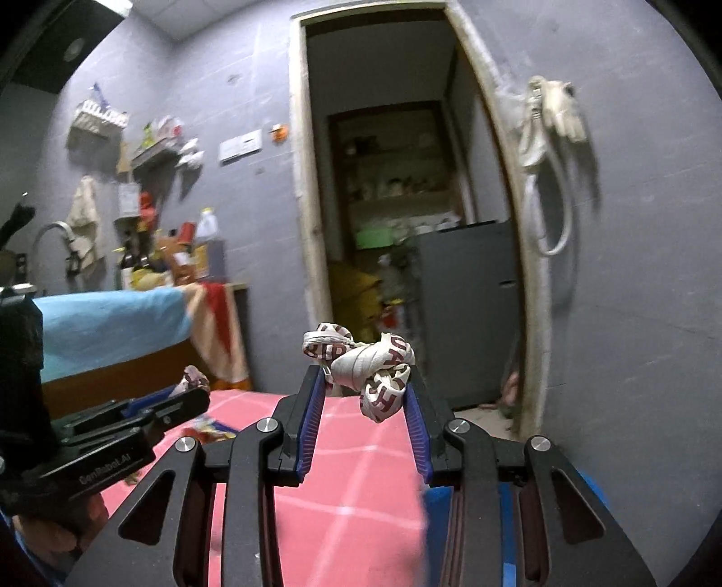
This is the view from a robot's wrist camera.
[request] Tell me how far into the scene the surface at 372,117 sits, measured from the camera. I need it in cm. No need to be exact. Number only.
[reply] 197
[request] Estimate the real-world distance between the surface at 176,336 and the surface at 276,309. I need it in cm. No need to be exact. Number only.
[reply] 39
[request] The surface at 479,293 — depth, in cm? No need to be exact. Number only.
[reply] 113
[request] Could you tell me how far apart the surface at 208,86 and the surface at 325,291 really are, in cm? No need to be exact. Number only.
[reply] 109
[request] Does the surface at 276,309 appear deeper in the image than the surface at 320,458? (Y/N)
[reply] Y
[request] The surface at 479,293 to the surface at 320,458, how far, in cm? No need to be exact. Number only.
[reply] 103
